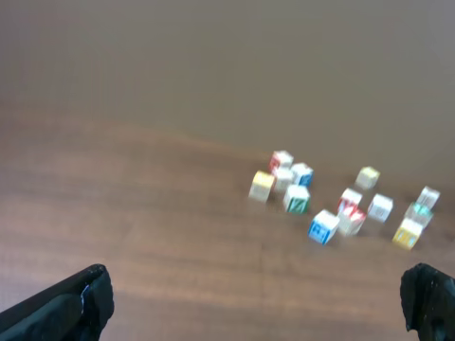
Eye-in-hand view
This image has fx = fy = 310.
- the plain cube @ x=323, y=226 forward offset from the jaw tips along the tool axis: 280 mm.
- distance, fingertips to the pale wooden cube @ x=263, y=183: 387 mm.
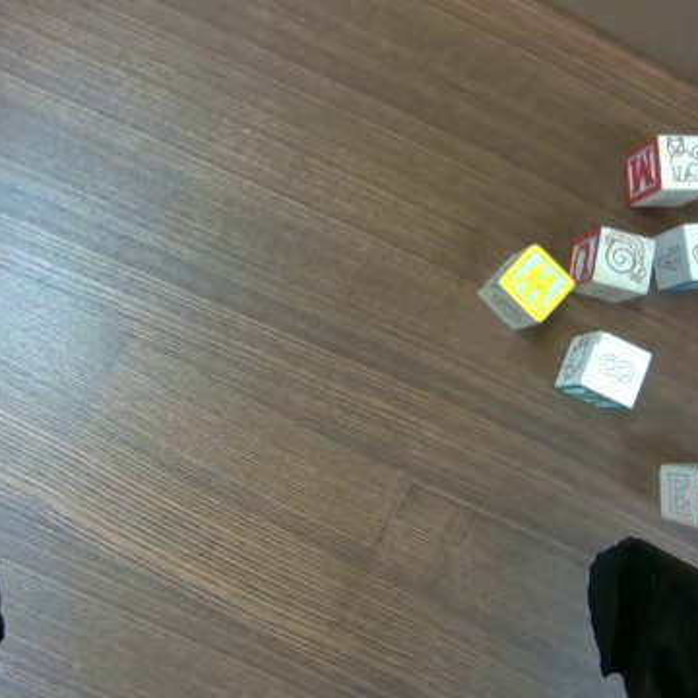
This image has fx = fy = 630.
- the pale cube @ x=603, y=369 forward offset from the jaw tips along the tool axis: 206 mm.
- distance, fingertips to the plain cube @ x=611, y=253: 286 mm.
